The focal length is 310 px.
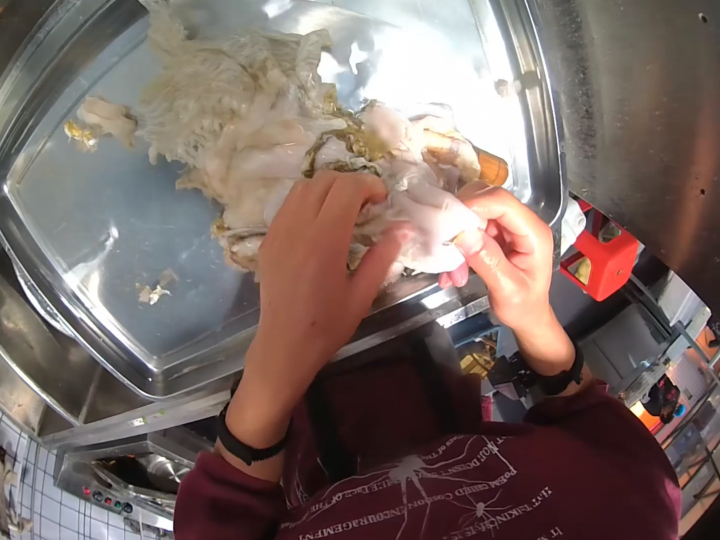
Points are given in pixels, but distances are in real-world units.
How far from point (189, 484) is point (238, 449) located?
72 mm

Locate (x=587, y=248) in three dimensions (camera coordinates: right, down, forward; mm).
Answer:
(1055, -100, 1135)

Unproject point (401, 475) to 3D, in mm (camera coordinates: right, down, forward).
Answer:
(38, 188, 235)

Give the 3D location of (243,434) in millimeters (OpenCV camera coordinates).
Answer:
(-93, 131, 208)

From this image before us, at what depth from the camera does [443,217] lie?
166mm

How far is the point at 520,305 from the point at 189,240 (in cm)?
28.2

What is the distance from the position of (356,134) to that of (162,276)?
23.6 centimetres

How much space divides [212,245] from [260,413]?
0.161 m

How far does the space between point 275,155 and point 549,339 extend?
275 millimetres

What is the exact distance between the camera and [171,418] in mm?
425

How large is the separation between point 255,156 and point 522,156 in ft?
0.860

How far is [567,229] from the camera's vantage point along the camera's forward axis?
947mm

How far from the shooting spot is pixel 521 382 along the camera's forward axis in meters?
0.291

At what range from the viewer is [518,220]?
0.167 meters

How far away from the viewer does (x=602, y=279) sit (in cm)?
110.7

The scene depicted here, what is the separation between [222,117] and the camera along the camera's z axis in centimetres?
19.4

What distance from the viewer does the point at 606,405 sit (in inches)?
8.39

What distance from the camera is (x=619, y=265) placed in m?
1.075
